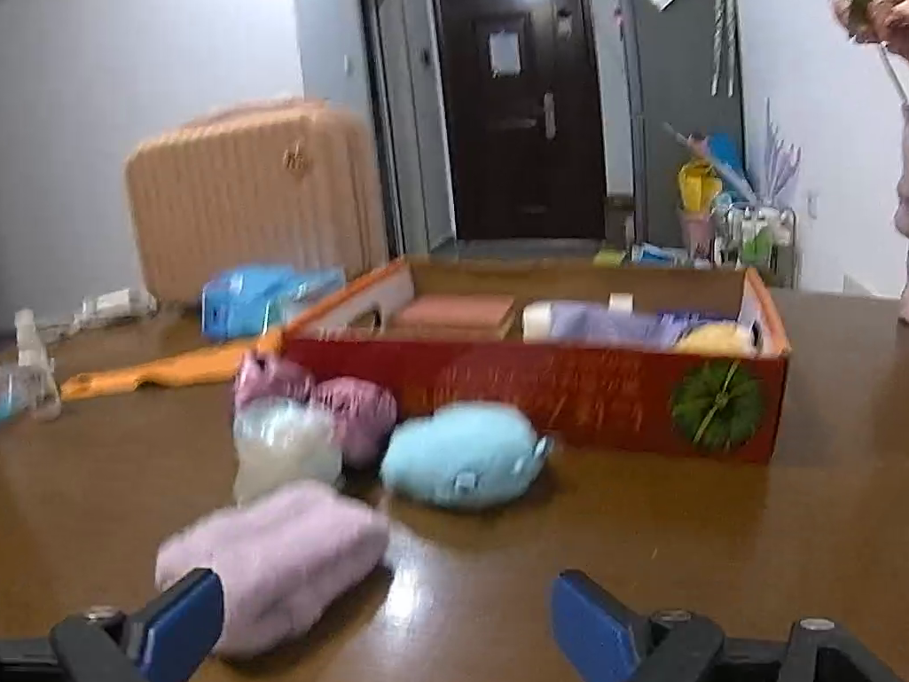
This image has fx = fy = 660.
(1) To place the open orange-red box near 566,389 at the mauve satin pouch, which direction across the image would it travel, left or right?
Solution: Left
(2) In the image, going from the light blue plush to the fluffy lilac soft roll, is the direction up or down?
Solution: Down
(3) Robot gripper fingers open to 20cm: is the light blue plush too wide to fit between them? (Y/N)
Solution: N
(4) Measured against the fluffy lilac soft roll, does the light blue plush sit left or right in the frame?
Solution: Right
(5) To bring the light blue plush to the whitish bagged soft ball, is the motion to the right or to the left in the image?
Solution: Left
(6) Is the fluffy lilac soft roll closer to the camera than the mauve satin pouch? Answer closer if so, farther if not.
Solution: Closer
(7) vertically in the picture, does the mauve satin pouch go down or up to reach the fluffy lilac soft roll?
Solution: Down
